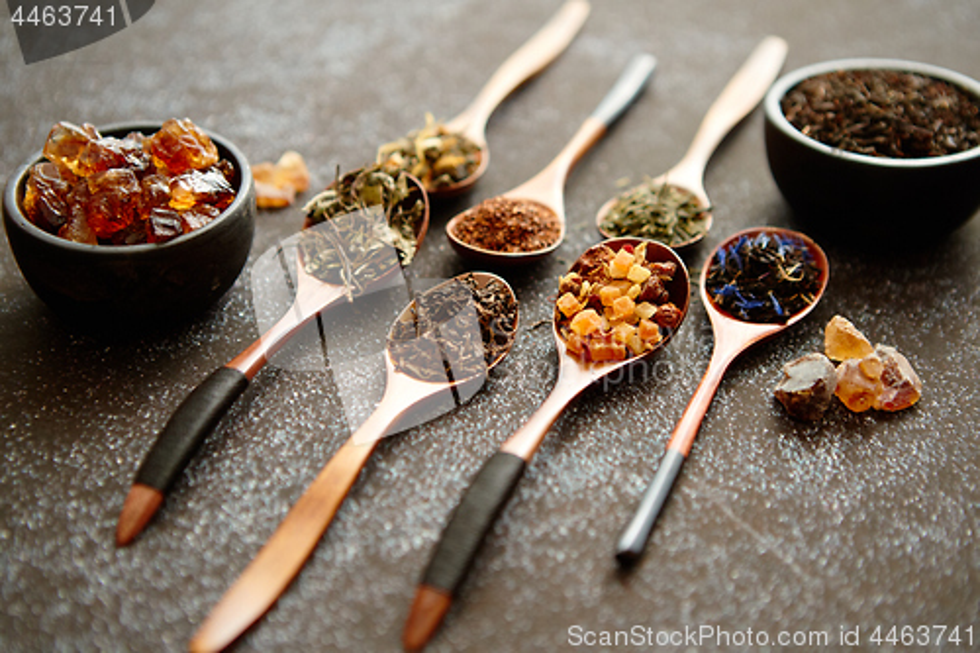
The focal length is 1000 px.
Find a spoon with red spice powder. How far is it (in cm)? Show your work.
Position in the image: (541, 193)
Edge pixels: (479, 261), (655, 59)
Size in pixels = √((655 - 479)² + (261 - 59)²) = 268 px
Physical size ≈ 10.3 cm
Depth = focal length × physical size / size in pixels = 1000 × 10.3 / 268 = 38.4 cm
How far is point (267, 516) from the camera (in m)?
0.300
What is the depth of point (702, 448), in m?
0.322
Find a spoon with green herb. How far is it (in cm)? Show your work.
Position in the image: (685, 181)
Edge pixels: (637, 236), (784, 42)
Size in pixels = √((784 - 637)² + (236 - 42)²) = 243 px
Physical size ≈ 9.8 cm
Depth = focal length × physical size / size in pixels = 1000 × 9.8 / 243 = 40.3 cm
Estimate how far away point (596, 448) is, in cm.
32.1
